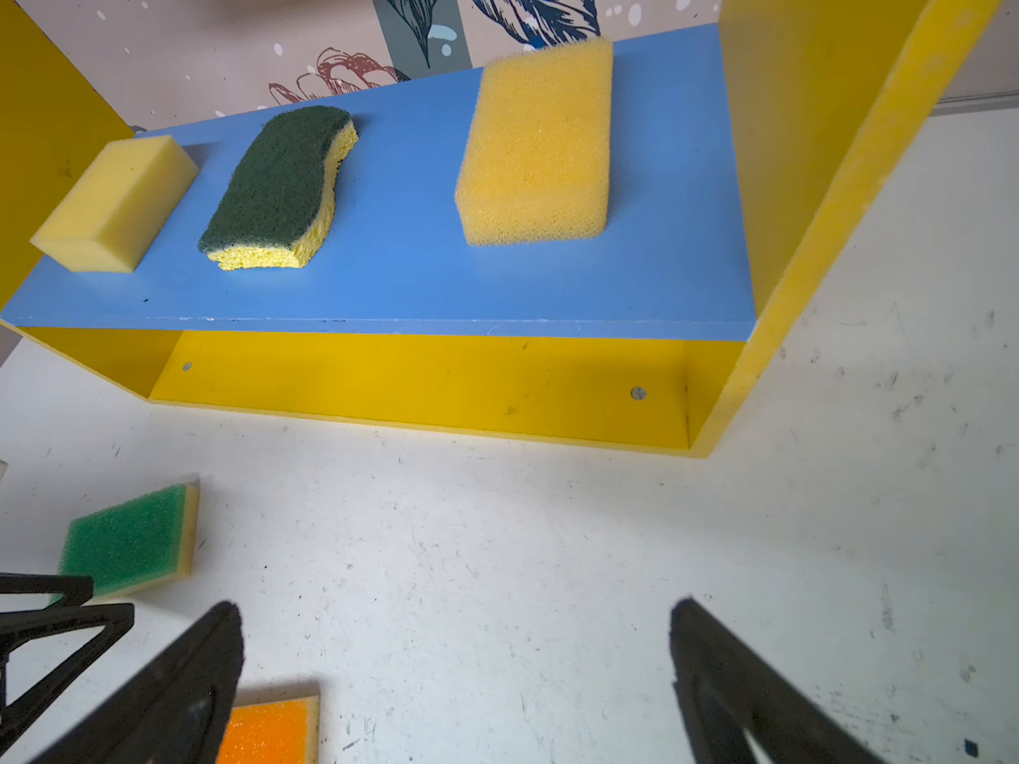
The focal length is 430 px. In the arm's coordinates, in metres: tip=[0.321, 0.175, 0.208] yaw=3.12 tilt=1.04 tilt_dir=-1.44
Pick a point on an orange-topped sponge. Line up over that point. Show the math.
Orange-topped sponge: pixel (274, 730)
Spot straight below the gripper: (537, 643)
Error right in the image ≈ -0.161 m
Error up in the image ≈ -0.039 m
Image right, in the arm's axes = (cos(yaw), sin(yaw)) = (cos(3.12), sin(3.12)) = (-1.000, 0.022)
Image up, in the arm's axes = (-sin(yaw), cos(yaw)) = (-0.022, -1.000)
Move = error right × image right + error up × image up = -0.161 × (-1.000, 0.022) + (-0.039) × (-0.022, -1.000) = (0.162, 0.035) m
Goal = tip + move = (0.321, 0.175) + (0.162, 0.035) = (0.483, 0.210) m
Distance to move = √(0.162² + 0.035²) = 0.166 m
Lined up before the move (within 0.02 m)? 0.166 ≥ 0.02, so no
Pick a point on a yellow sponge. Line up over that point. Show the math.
Yellow sponge: pixel (537, 160)
Spot straight below the gripper: (537, 643)
Error right in the image ≈ 0.035 m
Error up in the image ≈ 0.176 m
Image right, in the arm's axes = (cos(yaw), sin(yaw)) = (cos(3.12), sin(3.12)) = (-1.000, 0.022)
Image up, in the arm's axes = (-sin(yaw), cos(yaw)) = (-0.022, -1.000)
Move = error right × image right + error up × image up = 0.035 × (-1.000, 0.022) + 0.176 × (-0.022, -1.000) = (-0.039, -0.175) m
Goal = tip + move = (0.321, 0.175) + (-0.039, -0.175) = (0.282, 0.000) m
Distance to move = √((-0.039)² + (-0.175)²) = 0.179 m
Lined up before the move (within 0.02 m)? 0.179 ≥ 0.02, so no
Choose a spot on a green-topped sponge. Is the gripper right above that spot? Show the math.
Green-topped sponge: pixel (269, 226)
Spot straight below the gripper: (537, 643)
Error right in the image ≈ -0.111 m
Error up in the image ≈ 0.185 m
Image right, in the arm's axes = (cos(yaw), sin(yaw)) = (cos(3.12), sin(3.12)) = (-1.000, 0.022)
Image up, in the arm's axes = (-sin(yaw), cos(yaw)) = (-0.022, -1.000)
Move = error right × image right + error up × image up = -0.111 × (-1.000, 0.022) + 0.185 × (-0.022, -1.000) = (0.107, -0.187) m
Goal = tip + move = (0.321, 0.175) + (0.107, -0.187) = (0.428, -0.012) m
Distance to move = √(0.107² + (-0.187)²) = 0.215 m
Lined up (within 0.02 m)? 0.215 ≥ 0.02, so no
